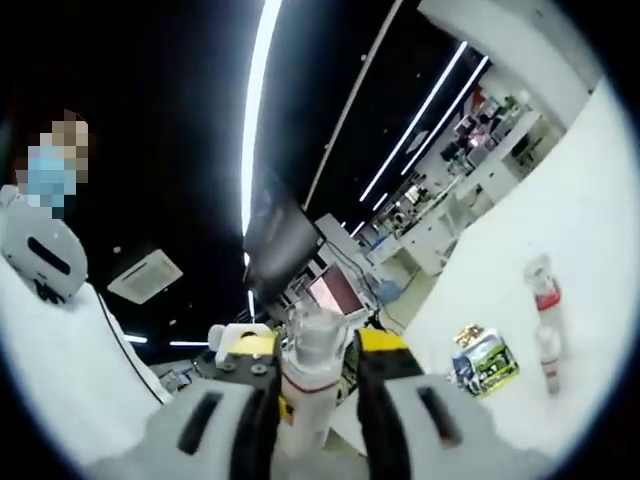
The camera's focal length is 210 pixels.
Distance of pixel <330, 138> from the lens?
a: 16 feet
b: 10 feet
b
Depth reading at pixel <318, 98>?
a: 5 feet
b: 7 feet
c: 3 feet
b
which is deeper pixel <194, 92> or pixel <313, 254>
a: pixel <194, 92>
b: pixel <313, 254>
a
